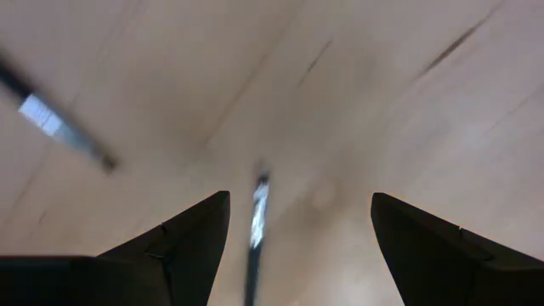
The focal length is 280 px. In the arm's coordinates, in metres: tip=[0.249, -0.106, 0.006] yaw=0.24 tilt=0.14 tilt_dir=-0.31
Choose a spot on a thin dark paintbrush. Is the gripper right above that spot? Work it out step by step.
Thin dark paintbrush: pixel (257, 223)
Where the gripper would land: (292, 183)
Offset right in the image ≈ -0.017 m
Offset up in the image ≈ -0.022 m
Image right, in the arm's axes = (cos(yaw), sin(yaw)) = (cos(0.24), sin(0.24)) = (0.971, 0.238)
Image up, in the arm's axes = (-sin(yaw), cos(yaw)) = (-0.238, 0.971)
Move = offset right × image right + offset up × image up = -0.017 × (0.971, 0.238) + (-0.022) × (-0.238, 0.971) = (-0.011, -0.025) m
New position = tip + move = (0.249, -0.106) + (-0.011, -0.025) = (0.238, -0.131) m
Distance to move = √((-0.011)² + (-0.025)²) = 0.027 m
Lined up (within 0.02 m)? 0.027 ≥ 0.02, so no
